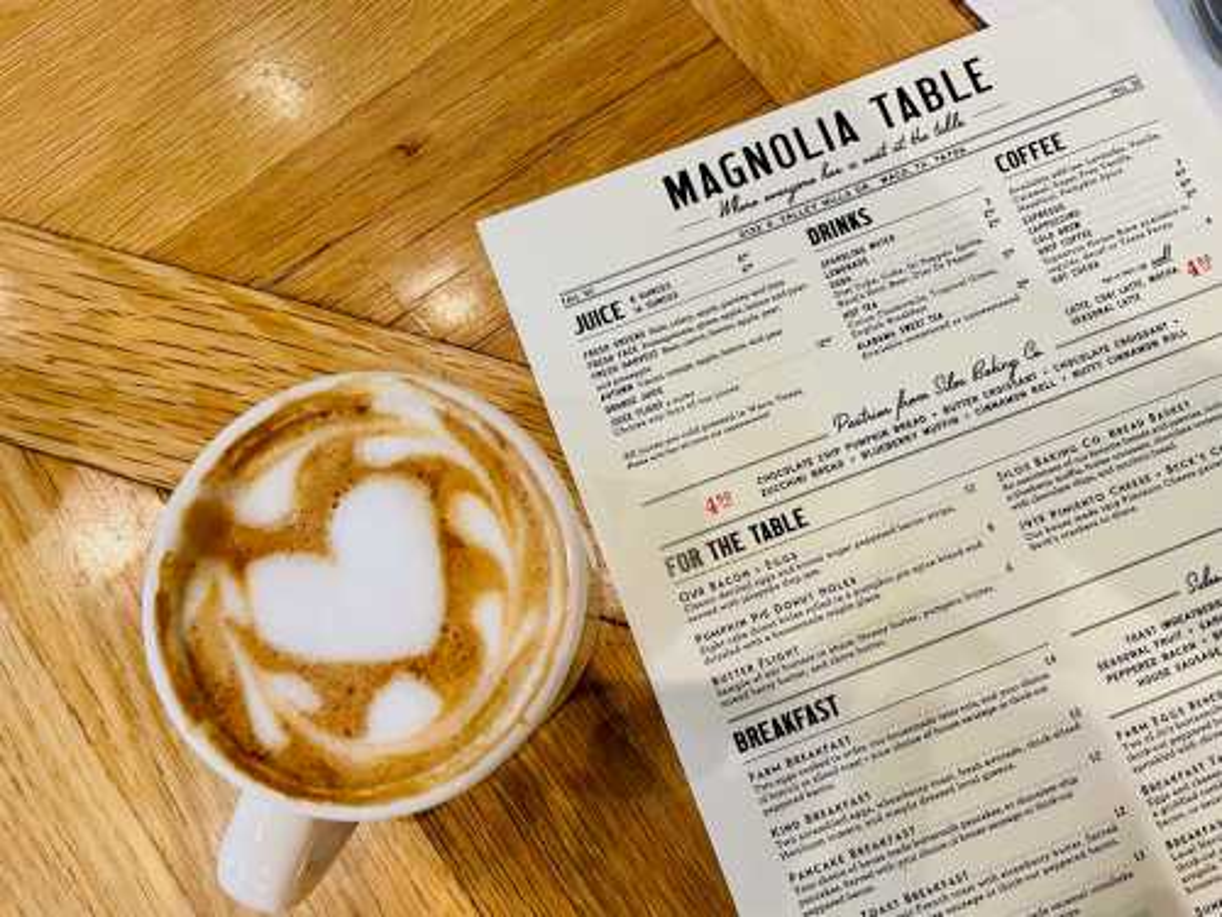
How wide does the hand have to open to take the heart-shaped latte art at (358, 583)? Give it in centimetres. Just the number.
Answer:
4.0
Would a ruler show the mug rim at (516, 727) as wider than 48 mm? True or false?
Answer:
True.
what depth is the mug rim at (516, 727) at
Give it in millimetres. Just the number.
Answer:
332
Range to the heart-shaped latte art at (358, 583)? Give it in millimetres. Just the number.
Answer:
345
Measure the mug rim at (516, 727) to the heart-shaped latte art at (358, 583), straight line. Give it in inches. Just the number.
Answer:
1.7
